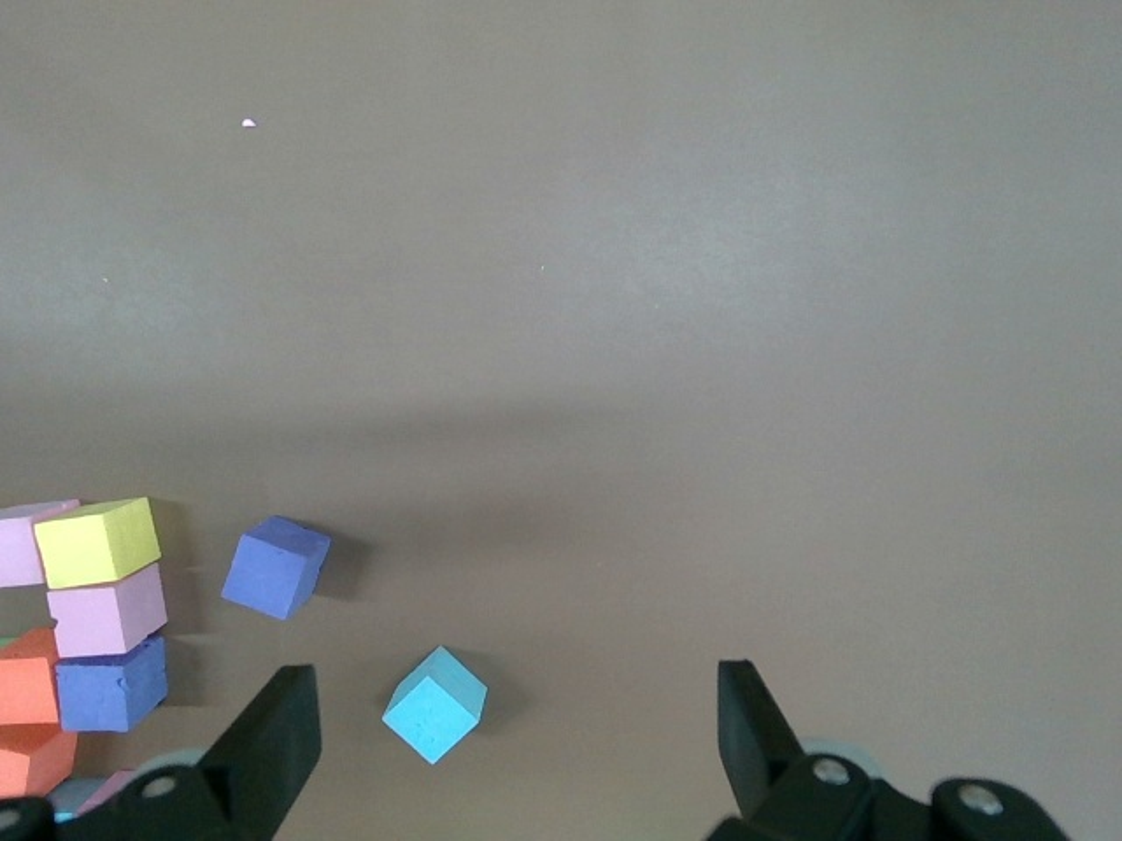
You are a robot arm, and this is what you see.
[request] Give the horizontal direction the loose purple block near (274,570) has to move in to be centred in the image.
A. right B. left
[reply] A
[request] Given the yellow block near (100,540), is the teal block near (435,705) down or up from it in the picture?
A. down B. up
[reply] A
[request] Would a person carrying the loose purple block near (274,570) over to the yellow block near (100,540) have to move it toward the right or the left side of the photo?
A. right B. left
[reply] B
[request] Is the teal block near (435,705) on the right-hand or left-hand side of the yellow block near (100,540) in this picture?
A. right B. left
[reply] A
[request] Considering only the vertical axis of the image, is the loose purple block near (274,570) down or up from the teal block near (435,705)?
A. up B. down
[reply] A
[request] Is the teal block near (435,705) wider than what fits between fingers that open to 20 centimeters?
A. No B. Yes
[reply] A
